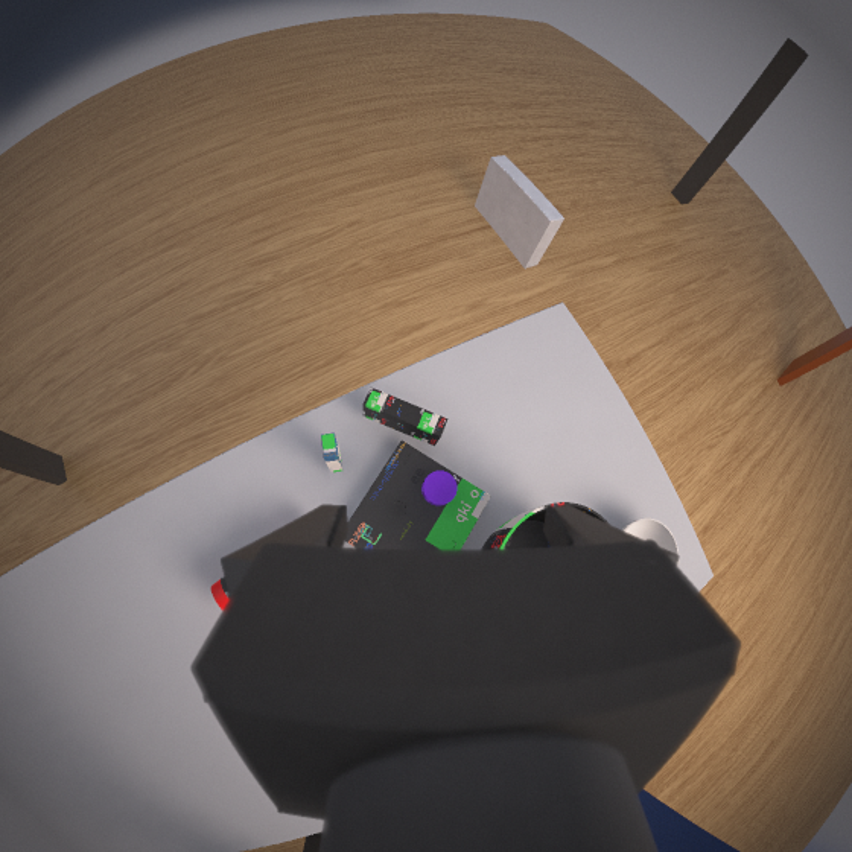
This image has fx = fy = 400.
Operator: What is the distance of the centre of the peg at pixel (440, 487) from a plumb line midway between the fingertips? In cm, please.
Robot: About 7.4 centimetres
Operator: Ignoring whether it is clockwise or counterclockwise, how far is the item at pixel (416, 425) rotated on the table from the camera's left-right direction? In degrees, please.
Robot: About 21 degrees
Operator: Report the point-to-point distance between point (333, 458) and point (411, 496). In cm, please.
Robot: About 10.7 centimetres
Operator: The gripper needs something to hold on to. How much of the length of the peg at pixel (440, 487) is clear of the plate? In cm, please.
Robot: About 1.4 centimetres
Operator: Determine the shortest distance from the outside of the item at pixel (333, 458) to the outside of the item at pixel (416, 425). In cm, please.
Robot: About 5.1 centimetres
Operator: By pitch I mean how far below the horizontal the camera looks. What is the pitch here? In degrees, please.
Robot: About 71 degrees
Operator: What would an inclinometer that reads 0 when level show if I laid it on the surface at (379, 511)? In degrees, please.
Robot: About 0 degrees
